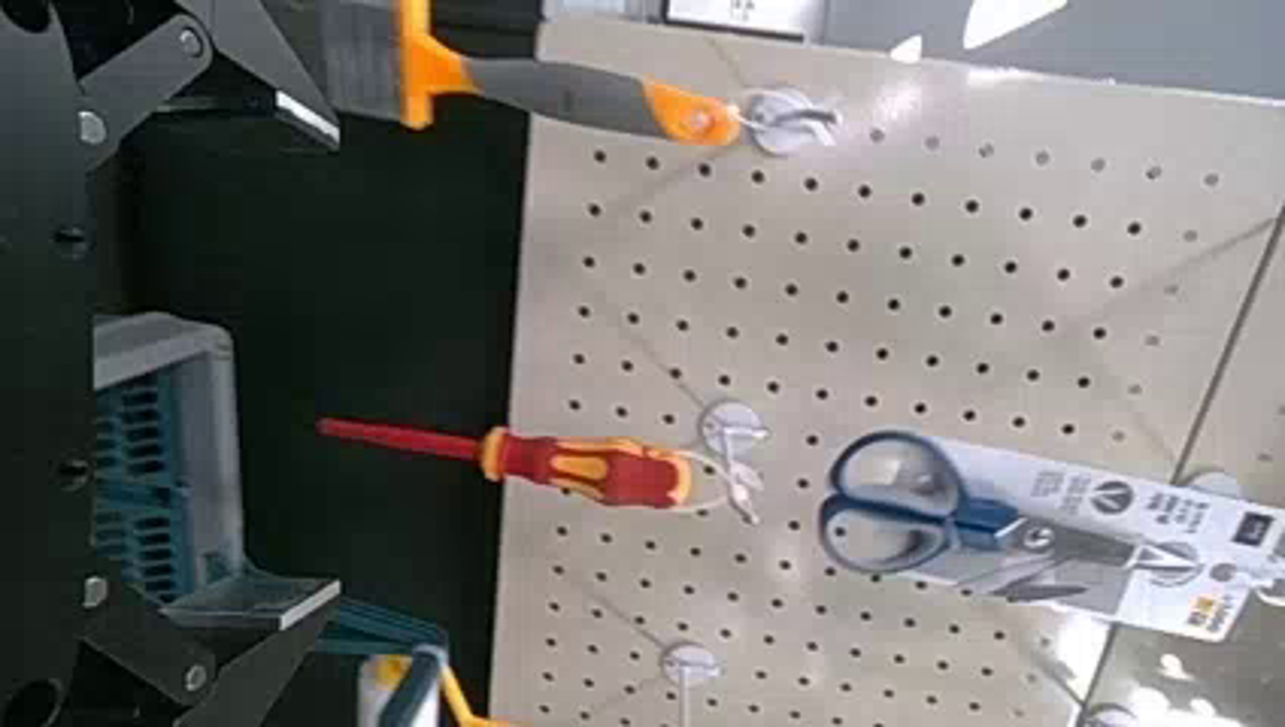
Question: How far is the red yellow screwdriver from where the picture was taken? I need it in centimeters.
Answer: 31.7 cm

